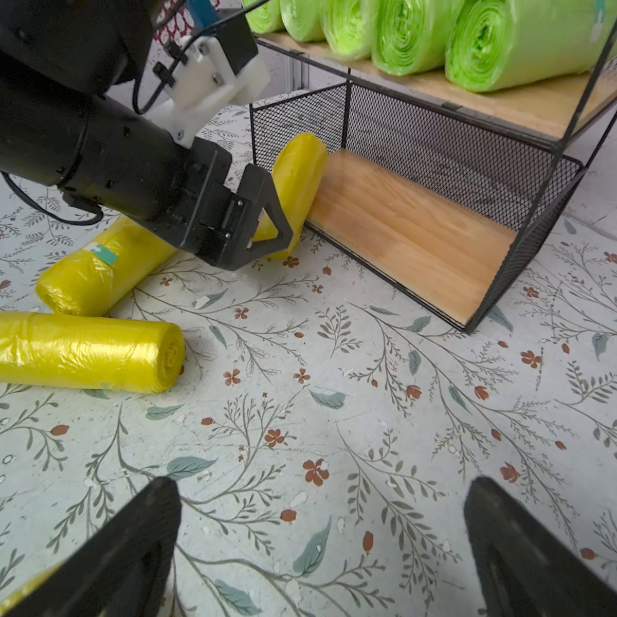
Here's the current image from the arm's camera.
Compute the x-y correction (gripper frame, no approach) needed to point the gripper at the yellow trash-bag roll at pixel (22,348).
left: 0.204 m; down: 0.042 m
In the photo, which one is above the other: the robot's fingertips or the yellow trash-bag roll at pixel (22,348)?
the yellow trash-bag roll at pixel (22,348)
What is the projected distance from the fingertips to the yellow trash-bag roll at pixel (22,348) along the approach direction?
0.131 m
